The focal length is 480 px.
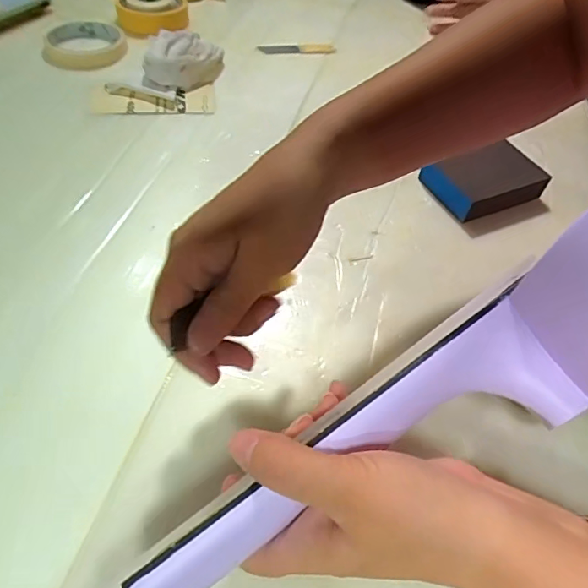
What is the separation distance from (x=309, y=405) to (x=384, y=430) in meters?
0.097

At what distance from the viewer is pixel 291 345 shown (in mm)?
335

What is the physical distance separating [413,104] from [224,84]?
13.76 inches

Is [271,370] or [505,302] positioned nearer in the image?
[505,302]

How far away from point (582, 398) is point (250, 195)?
0.603 ft

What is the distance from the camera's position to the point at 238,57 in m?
0.589

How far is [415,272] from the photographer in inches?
15.43

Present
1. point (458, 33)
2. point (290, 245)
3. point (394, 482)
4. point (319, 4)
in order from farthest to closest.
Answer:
point (319, 4)
point (458, 33)
point (290, 245)
point (394, 482)

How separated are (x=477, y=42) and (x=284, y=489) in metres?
0.252

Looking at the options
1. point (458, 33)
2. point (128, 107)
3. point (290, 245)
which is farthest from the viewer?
point (128, 107)

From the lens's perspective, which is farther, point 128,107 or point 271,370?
point 128,107

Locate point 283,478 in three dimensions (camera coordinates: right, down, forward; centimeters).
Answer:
(-0.4, 7.2, 18.9)

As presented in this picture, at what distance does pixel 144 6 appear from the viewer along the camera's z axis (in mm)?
599

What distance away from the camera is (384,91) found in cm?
25.6

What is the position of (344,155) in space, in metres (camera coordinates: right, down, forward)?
(0.025, -0.067, 0.237)

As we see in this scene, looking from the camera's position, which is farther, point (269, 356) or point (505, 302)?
point (269, 356)

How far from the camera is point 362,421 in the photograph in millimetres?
214

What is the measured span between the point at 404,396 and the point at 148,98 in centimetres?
43.1

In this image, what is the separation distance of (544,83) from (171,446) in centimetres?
31.0

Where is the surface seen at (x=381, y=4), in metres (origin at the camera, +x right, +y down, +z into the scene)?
(0.131, -0.435, 0.729)

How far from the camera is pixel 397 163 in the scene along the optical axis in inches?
10.88

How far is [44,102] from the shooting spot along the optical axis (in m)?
0.509

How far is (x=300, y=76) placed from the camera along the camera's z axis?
1.911 ft
